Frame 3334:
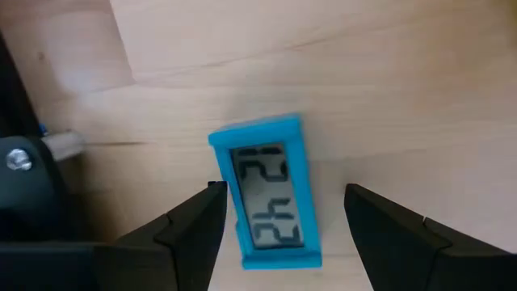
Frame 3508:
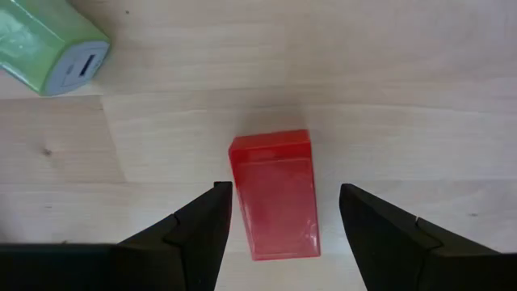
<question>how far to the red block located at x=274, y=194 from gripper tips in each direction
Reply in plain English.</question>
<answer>Roughly 4 mm to the left, 3 mm down and 5 mm forward.</answer>
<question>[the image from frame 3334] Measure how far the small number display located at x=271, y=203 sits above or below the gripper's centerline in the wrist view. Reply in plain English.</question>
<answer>Approximately 6 mm down.</answer>
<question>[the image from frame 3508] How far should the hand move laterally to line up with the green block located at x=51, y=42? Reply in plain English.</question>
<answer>82 mm to the left, roughly.</answer>
